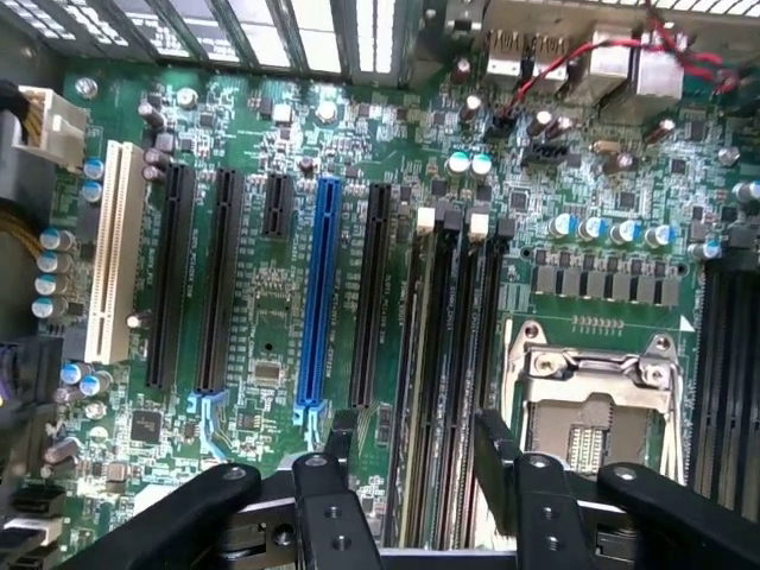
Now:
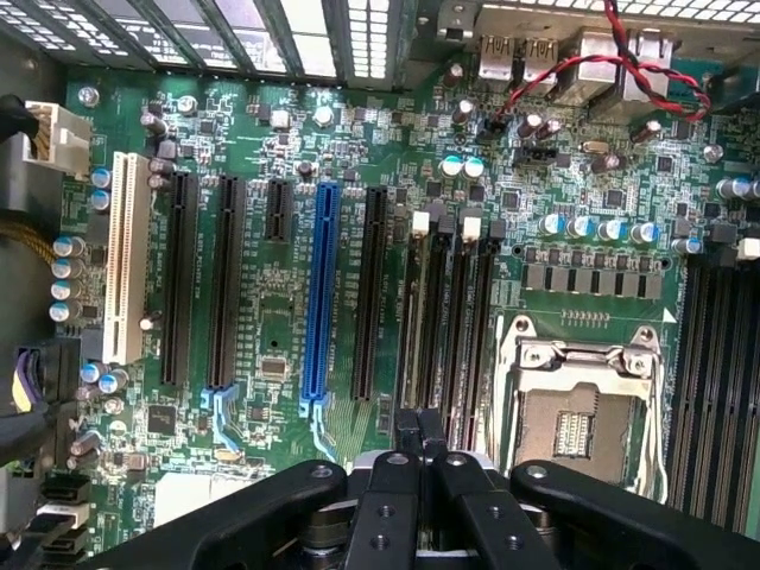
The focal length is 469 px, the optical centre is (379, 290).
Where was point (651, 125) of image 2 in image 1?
[664, 124]
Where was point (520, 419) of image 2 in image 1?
[530, 433]
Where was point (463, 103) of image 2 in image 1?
[471, 99]
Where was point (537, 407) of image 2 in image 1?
[548, 420]
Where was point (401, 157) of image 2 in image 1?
[406, 154]
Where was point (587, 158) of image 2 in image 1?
[598, 158]
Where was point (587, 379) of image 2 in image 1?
[601, 389]
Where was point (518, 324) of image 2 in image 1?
[527, 330]
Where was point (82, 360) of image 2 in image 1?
[64, 360]
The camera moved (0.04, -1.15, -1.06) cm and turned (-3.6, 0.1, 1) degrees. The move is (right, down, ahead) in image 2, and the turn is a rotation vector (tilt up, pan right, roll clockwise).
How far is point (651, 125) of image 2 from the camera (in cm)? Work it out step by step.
Same point in image 1: (664, 124)
Lens distortion: small
Without the rotation = (664, 124) rotated by (3.6, -0.1, -1) degrees = (667, 85)
Parallax in y = 85 - 125 = -40 px
Pixels from centre = 85 - 290 = -205 px
Depth = (focal length * move down - pixels from centre * move ahead) / parallax = (469 * (-1.15) - (-205) * (-1.06)) / (-40) = (-539.35 - 217.3) / (-40) = -756.65 / (-40) = 18.9 cm
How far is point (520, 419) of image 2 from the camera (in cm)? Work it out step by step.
Same point in image 1: (530, 433)
Lens distortion: small
Without the rotation = (530, 433) rotated by (3.6, -0.1, -1) degrees = (529, 399)
Parallax in y = 399 - 419 = -20 px
Pixels from centre = 399 - 290 = 109 px
Depth = (focal length * move down - pixels from centre * move ahead) / parallax = (469 * (-1.15) - 109 * (-1.06)) / (-20) = (-539.35 - (-115.54)) / (-20) = -423.81 / (-20) = 21.2 cm
